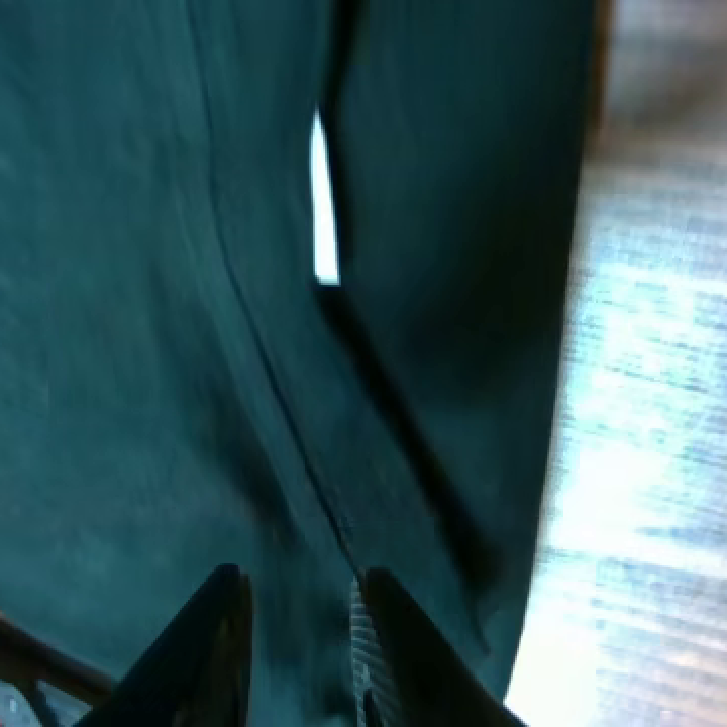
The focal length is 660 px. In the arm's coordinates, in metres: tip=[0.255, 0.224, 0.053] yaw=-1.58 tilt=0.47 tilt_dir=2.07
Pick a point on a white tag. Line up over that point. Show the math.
White tag: at (322, 198)
Spot straight below the gripper: (416, 367)
Offset right in the picture ≈ -0.022 m
Offset up in the picture ≈ 0.034 m
Picture right, in the arm's axes = (cos(yaw), sin(yaw)) = (cos(-1.58), sin(-1.58)) = (-0.009, -1.000)
Picture up, in the arm's axes = (-sin(yaw), cos(yaw)) = (1.000, -0.009)
Move = offset right * picture right + offset up * picture up = -0.022 * (-0.009, -1.000) + 0.034 * (1.000, -0.009) = (0.034, 0.022) m
New position = tip + move = (0.255, 0.224) + (0.034, 0.022) = (0.289, 0.246) m
Length of the move = sqrt(0.034^2 + 0.022^2) = 0.040 m
Already lined up (within 0.02 m)? 0.040 >= 0.02, so no
